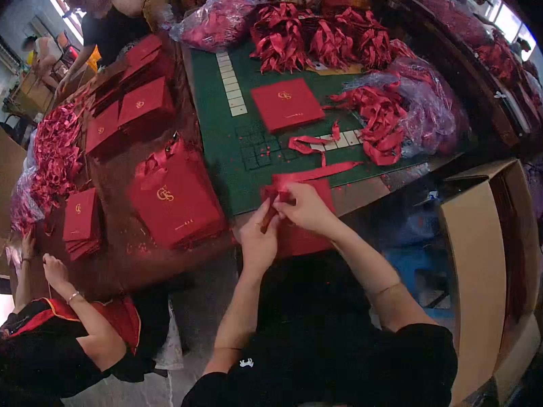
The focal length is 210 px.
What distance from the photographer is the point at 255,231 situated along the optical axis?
1.116ft

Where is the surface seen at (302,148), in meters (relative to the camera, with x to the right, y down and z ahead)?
(0.067, -0.119, 0.437)

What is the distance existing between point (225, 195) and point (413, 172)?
0.452m

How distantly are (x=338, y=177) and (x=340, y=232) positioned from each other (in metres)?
0.145

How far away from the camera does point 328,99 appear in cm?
46.9

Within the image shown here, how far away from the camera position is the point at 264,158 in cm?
44.0

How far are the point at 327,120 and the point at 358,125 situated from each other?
82 mm

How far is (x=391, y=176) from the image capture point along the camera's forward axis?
42.3 centimetres

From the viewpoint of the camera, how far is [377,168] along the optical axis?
0.424 metres

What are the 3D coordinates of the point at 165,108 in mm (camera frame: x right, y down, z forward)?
(-291, -267, 482)

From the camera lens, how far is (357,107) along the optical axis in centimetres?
46.4

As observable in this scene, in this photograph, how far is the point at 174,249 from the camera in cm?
41.5

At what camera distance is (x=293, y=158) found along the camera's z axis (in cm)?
43.9

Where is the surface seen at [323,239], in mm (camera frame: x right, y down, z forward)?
(96, 65, 370)

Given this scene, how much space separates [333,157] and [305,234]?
0.185 metres

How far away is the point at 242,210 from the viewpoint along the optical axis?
1.381 ft
